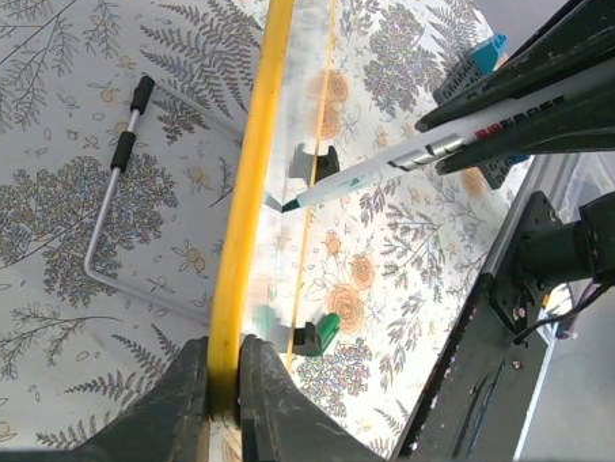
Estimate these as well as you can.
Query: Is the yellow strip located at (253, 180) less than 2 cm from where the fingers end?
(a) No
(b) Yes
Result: (a)
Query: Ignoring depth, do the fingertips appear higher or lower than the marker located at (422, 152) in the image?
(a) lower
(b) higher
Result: (a)
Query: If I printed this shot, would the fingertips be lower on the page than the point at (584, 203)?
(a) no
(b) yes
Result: (b)
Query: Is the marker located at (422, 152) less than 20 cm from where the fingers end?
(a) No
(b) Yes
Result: (b)
